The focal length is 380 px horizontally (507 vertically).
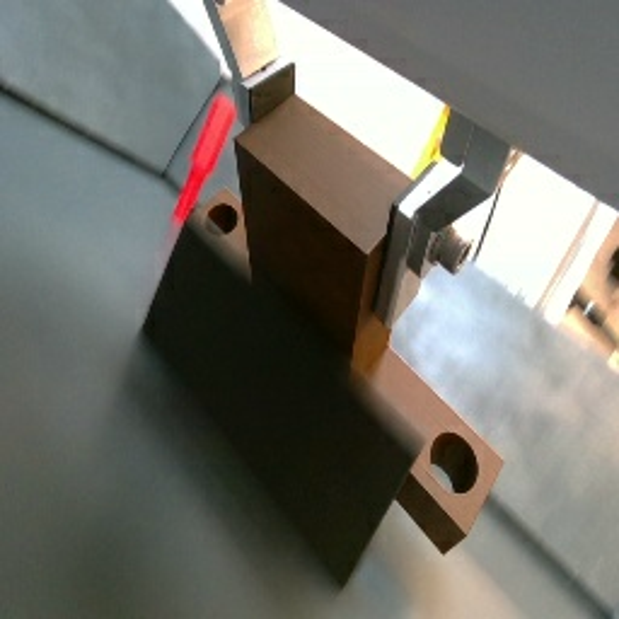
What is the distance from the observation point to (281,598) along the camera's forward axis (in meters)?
0.109

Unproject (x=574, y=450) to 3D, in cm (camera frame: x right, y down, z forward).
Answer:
(24.4, 9.3, 33.7)

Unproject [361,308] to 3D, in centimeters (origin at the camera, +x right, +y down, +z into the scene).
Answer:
(1.9, -0.1, 12.5)

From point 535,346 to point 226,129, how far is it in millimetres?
356

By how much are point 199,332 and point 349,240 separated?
0.256 feet

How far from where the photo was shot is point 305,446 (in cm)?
13.7

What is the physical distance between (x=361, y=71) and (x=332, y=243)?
66.8 cm

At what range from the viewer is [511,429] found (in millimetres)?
344

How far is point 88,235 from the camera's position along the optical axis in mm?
215

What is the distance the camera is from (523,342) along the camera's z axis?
1.291ft

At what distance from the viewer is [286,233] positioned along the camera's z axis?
0.444 feet

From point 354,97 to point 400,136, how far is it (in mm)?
105

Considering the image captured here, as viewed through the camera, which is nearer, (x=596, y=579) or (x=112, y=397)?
(x=112, y=397)

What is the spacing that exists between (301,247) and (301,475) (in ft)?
0.202

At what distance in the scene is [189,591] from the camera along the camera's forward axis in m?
0.094

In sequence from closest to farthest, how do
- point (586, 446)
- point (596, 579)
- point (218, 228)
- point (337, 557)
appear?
point (337, 557) → point (218, 228) → point (596, 579) → point (586, 446)

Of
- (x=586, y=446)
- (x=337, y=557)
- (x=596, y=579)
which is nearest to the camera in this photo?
(x=337, y=557)

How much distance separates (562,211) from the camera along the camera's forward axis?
1.722 ft

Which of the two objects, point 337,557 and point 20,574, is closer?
point 20,574

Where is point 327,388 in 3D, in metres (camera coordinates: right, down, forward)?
(0.009, 0.020, 0.135)

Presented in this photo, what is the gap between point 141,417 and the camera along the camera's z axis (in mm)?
131

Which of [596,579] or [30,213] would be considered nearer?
[30,213]
